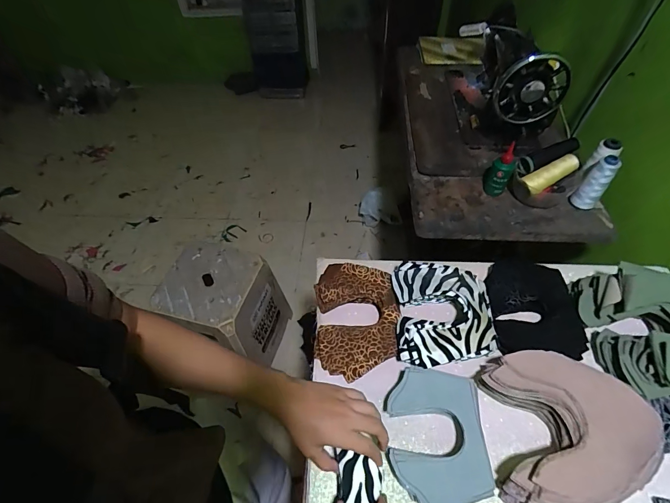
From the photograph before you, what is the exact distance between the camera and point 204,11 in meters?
2.205

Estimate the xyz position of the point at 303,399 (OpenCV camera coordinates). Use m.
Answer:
(-0.035, 0.166, 0.387)

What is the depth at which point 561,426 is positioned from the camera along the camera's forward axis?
432mm

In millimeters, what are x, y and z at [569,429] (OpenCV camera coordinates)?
(287, 217, 422)

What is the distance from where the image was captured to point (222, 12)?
217.1 centimetres

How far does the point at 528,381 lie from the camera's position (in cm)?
45.3

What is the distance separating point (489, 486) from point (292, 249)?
1.256 metres

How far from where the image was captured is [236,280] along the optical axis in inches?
39.92

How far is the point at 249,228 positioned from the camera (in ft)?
5.354

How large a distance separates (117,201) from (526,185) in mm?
1915

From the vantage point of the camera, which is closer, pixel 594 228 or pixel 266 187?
pixel 594 228

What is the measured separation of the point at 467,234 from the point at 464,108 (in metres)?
0.412

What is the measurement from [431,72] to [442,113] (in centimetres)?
22.1

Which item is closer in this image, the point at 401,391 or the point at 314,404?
the point at 314,404

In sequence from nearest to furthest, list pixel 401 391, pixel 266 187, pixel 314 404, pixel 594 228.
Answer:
pixel 314 404 < pixel 401 391 < pixel 594 228 < pixel 266 187

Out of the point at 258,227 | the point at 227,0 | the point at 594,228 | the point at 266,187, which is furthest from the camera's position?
the point at 227,0

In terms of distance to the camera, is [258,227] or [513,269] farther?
[258,227]

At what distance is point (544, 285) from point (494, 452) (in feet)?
0.871

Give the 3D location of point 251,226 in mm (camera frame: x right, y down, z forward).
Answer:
(-398, -121, 1643)

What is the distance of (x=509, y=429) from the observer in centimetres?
46.4

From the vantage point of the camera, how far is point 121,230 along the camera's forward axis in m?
1.687

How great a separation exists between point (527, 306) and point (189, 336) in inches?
19.76

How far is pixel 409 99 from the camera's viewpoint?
0.934 metres
